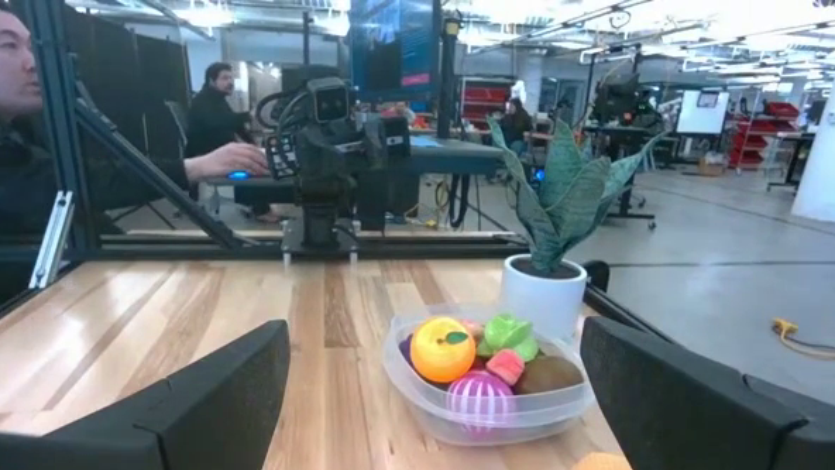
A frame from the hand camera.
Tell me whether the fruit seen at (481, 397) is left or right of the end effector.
Right.
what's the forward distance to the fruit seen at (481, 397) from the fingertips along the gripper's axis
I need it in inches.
7.0 in.
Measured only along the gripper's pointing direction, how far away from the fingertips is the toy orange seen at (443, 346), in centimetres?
21.2 cm.
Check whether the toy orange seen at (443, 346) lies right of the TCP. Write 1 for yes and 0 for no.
1
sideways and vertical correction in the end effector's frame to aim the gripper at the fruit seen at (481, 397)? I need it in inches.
Right: 2.0 in, down: 6.0 in.
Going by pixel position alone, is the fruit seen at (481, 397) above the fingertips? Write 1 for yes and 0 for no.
0.
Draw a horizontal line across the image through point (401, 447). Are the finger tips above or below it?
Above.
